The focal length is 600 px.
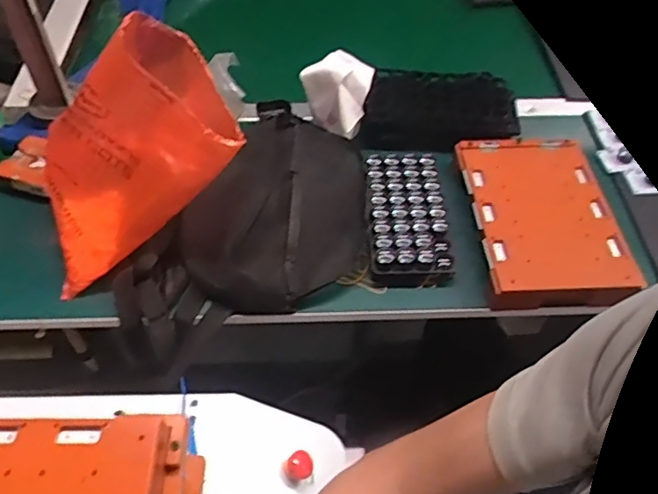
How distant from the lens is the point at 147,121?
0.626 metres

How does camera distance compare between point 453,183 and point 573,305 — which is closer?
point 573,305

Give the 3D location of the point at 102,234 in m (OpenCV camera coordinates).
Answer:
(-0.263, -0.015, 0.691)

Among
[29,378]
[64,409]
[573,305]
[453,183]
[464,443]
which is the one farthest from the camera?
[29,378]

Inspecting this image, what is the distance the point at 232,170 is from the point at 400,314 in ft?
0.958

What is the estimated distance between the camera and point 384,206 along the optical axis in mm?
739

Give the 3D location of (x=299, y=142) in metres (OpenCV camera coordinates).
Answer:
(-0.041, -0.142, 0.809)

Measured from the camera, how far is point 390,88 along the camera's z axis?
0.872m

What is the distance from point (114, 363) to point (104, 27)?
28.34 inches

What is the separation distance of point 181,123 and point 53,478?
348mm

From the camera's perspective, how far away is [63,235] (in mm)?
702

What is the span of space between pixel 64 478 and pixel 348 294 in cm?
36.5

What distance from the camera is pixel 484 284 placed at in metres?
0.698

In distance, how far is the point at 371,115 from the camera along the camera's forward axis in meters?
0.846

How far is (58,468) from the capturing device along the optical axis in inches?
16.31

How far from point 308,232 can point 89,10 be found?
78.7cm

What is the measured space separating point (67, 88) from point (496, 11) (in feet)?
2.681

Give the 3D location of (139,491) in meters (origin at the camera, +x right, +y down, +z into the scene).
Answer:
(-0.132, 0.170, 0.413)

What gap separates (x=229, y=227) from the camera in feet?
2.426

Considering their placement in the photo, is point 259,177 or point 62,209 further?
point 259,177

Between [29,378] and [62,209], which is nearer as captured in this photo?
[62,209]

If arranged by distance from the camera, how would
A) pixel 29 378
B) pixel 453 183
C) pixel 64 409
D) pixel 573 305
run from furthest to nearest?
pixel 29 378 → pixel 453 183 → pixel 573 305 → pixel 64 409

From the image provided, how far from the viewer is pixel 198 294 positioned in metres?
0.684
